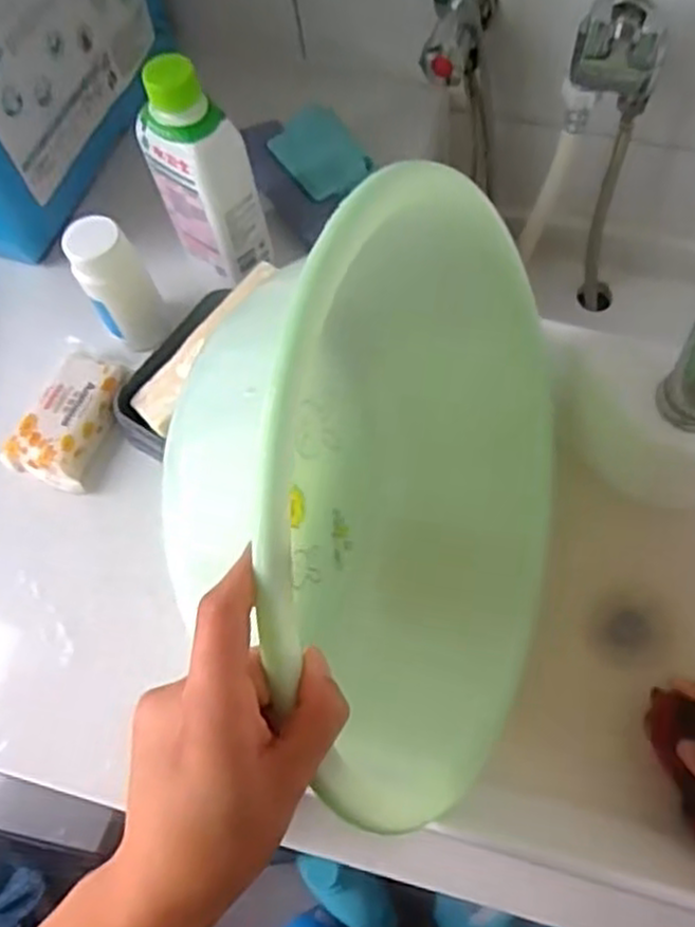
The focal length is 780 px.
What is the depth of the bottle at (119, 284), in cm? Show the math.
Endpoints: (78, 219), (155, 347)
True size ≈ 9.8 cm
Apparent size = √((155 - 78)² + (347 - 219)²) = 149 px
Depth = focal length × true size / apparent size = 780 × 9.8 / 149 = 51.3 cm
